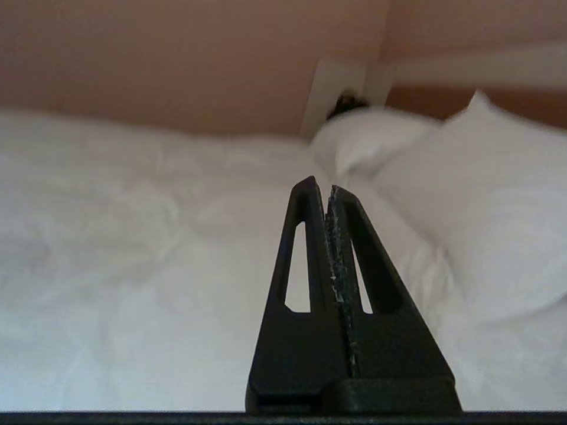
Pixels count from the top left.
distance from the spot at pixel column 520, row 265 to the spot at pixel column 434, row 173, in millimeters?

about 323 millimeters

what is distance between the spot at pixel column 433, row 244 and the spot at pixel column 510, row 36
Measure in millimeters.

about 835 millimeters

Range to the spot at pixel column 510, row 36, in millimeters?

about 1115 millimeters

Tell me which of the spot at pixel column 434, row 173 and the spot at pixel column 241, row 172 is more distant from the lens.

the spot at pixel column 241, row 172

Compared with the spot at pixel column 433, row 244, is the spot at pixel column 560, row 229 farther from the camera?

no

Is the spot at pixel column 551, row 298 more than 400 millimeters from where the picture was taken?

yes

